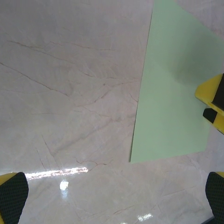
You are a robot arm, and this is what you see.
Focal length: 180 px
1. How much lateral travel brings the tool tip in line with the sheet @ (x=173, y=93)? No need to be exact.
Right: 8 centimeters.
2. How far past the fingertips, in the pointing direction, is the sheet @ (x=173, y=93)? No need to be exact.
16 centimeters.
